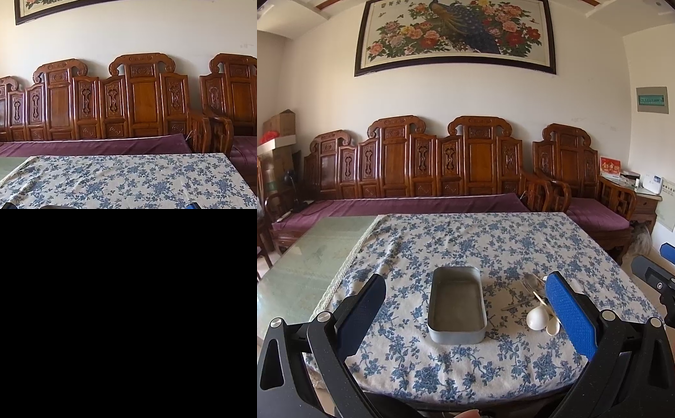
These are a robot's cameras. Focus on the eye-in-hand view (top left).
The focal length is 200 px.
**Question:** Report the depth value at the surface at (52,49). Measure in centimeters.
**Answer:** 170.5cm

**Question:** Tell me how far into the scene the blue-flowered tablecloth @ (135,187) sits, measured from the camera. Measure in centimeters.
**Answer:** 65.2cm

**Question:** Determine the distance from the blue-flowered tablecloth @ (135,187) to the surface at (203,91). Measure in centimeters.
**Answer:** 112.1cm

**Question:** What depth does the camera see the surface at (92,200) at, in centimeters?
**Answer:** 58.3cm

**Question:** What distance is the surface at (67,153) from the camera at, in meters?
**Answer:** 1.304m

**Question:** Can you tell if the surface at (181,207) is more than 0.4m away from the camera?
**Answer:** Yes

